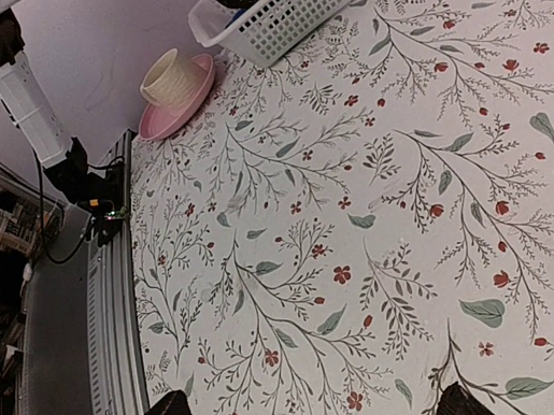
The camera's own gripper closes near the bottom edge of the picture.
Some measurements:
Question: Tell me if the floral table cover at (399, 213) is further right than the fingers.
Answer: yes

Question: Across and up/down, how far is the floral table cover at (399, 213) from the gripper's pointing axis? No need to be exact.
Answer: 7 cm to the right and 3 cm down

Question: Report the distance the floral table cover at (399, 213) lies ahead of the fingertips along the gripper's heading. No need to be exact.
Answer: 21 cm

